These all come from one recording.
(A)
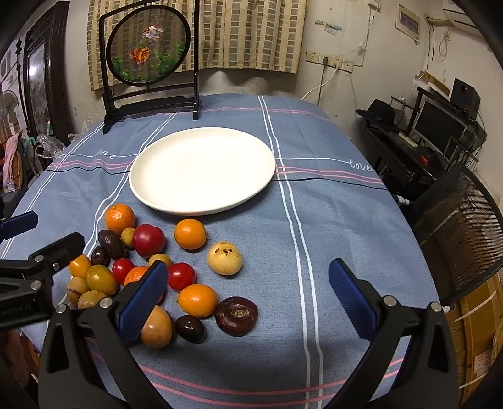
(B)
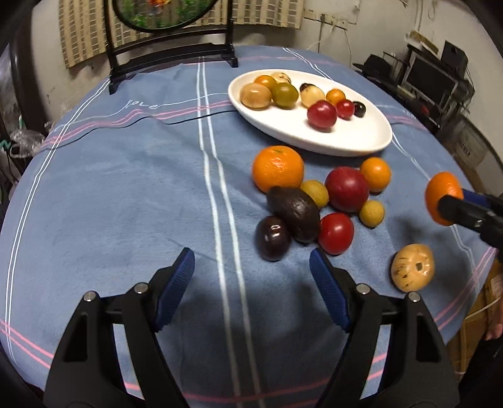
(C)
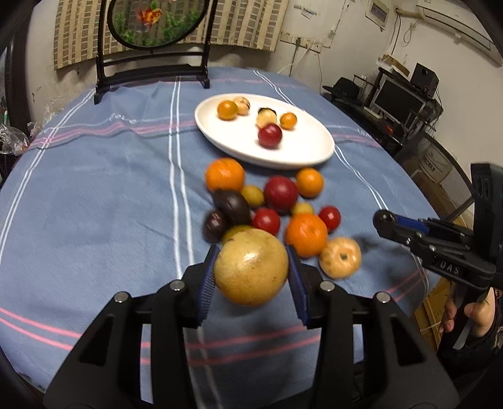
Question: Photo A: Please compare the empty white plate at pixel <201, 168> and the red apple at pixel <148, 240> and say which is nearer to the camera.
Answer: The red apple.

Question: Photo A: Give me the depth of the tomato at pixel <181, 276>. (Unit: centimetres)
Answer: About 18.0 cm.

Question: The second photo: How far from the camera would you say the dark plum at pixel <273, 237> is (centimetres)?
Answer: About 12.6 cm.

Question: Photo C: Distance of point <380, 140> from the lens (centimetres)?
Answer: About 90.4 cm.

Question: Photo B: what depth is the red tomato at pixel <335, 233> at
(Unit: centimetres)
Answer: About 12.9 cm.

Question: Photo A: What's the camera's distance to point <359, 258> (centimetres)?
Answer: About 22.2 cm.

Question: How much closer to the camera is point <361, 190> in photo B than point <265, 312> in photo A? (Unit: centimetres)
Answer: 3.4 cm.

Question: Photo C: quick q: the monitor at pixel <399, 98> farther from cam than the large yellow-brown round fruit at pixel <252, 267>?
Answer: Yep.

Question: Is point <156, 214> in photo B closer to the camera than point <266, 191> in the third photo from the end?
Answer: Yep.

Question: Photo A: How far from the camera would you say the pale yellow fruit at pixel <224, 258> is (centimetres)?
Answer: About 19.0 cm.

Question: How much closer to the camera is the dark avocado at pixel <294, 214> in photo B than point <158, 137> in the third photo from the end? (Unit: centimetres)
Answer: 31.8 cm.

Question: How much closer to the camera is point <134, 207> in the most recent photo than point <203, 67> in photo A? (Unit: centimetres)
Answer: 68.8 cm.

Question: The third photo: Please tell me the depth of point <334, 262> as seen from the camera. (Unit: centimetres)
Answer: About 16.9 cm.

